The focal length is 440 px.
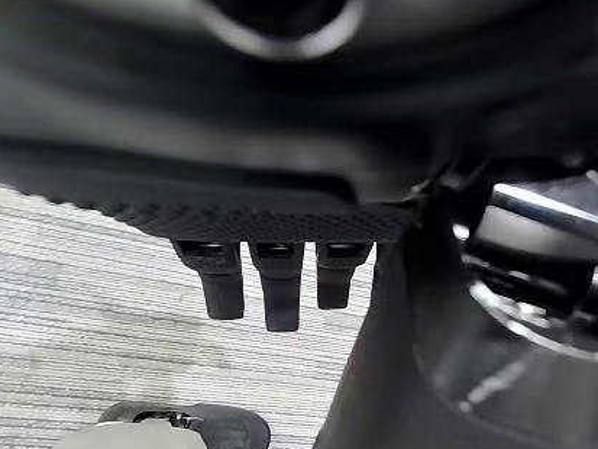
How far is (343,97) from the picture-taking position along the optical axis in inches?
2.25

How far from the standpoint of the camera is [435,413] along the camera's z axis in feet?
0.220

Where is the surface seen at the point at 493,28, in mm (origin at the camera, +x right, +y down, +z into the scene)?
(21, -21, 50)

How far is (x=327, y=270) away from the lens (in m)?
0.136

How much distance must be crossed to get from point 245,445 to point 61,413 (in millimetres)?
199

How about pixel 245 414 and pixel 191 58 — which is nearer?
pixel 191 58

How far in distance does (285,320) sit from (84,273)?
39.4 centimetres

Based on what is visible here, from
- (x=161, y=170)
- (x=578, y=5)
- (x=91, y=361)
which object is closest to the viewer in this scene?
(x=578, y=5)

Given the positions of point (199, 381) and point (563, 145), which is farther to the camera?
point (199, 381)

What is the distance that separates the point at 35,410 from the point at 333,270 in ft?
1.577

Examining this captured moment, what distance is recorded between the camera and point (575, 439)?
6.1 cm

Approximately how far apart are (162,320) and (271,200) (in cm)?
48.4

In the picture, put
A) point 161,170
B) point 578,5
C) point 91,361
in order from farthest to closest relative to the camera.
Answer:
1. point 91,361
2. point 161,170
3. point 578,5

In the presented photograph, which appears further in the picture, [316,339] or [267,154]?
[316,339]

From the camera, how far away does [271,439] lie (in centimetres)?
51.2

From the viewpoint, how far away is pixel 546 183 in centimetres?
6.7

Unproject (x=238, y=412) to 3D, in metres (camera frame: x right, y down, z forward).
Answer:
(-0.073, 0.223, 0.507)

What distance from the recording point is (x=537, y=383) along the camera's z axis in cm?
6.1

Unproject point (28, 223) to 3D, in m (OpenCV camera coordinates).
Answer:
(-0.288, 0.002, 0.507)

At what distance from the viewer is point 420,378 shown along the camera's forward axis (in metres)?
0.068

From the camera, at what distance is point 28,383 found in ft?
1.561
